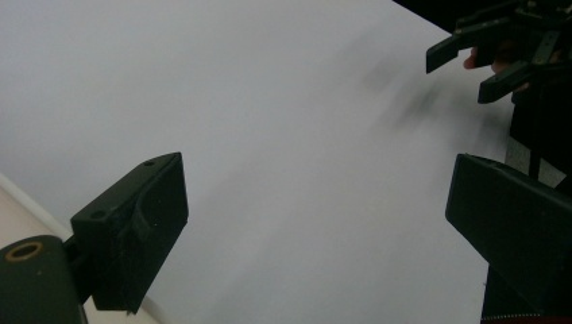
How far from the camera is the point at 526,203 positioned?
71 millimetres

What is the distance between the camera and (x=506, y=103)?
0.410 meters

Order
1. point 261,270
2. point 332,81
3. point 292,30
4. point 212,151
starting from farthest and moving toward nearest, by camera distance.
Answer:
point 292,30 → point 332,81 → point 212,151 → point 261,270

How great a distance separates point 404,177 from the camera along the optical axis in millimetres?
284

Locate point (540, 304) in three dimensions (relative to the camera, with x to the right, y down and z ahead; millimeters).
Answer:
(59, 33, 68)

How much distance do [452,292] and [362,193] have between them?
0.337ft

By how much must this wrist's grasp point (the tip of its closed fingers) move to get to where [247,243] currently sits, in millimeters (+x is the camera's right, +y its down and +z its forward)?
(-37, 50, 94)

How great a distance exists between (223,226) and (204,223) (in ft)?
0.044

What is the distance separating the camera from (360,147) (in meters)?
0.291

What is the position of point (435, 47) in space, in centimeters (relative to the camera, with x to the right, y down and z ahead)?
(15.4, -11.8, 30.2)

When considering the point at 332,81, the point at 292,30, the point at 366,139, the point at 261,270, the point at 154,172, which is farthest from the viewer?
the point at 292,30

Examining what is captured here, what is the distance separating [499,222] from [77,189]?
9.16 inches

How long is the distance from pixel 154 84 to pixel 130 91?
22mm

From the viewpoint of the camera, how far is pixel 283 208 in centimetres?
23.1

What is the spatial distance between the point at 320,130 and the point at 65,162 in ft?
0.690

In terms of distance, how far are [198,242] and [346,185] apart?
0.433ft

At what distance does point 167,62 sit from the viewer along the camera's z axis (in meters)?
0.287

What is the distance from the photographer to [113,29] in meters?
0.293

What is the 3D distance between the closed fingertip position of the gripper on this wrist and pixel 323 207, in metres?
0.132

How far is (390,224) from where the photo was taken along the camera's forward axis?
248 mm

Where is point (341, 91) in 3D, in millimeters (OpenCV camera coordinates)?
(64, -81, 333)

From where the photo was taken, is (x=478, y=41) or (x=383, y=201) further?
(x=478, y=41)

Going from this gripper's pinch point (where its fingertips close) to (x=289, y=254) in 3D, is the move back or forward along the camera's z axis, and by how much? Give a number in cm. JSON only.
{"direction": "forward", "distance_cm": 9.8}

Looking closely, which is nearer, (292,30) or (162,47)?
(162,47)

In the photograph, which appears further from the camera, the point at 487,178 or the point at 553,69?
the point at 553,69

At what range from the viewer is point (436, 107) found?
363 mm

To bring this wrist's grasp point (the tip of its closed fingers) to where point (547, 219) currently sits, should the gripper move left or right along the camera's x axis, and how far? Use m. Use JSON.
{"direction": "right", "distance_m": 0.050}
